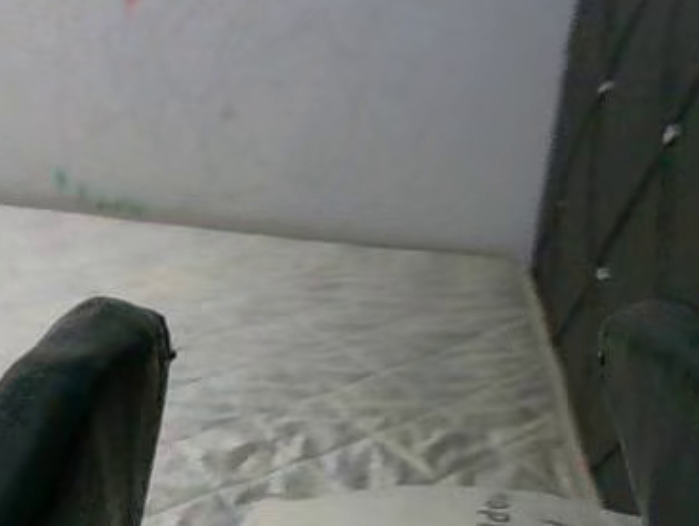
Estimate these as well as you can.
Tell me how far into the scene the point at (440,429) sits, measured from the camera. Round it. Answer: It's 83 centimeters away.
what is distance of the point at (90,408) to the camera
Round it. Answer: The depth is 7 centimeters.
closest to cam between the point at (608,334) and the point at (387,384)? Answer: The point at (608,334), by the look of it.
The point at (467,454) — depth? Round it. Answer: Maybe 80 centimeters.
